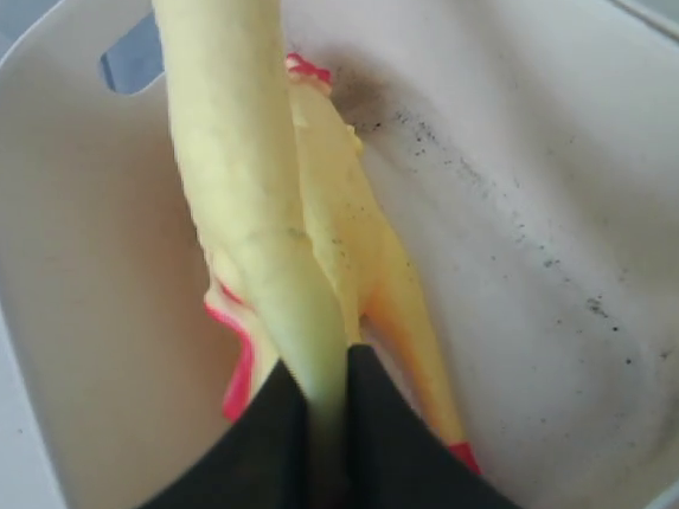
Between the spot at pixel (81,122) and the spot at pixel (383,464), the one more in the foreground is the spot at pixel (383,464).
Judging by eye, the spot at pixel (485,126) is 251 mm from the camera.
The spot at pixel (672,354) lies at roughly 231 mm from the camera.
The distance between the lens and the spot at pixel (648,231) is 191 mm.
Of the pair the spot at pixel (673,354) and the spot at pixel (373,439), the one farther out is the spot at pixel (673,354).
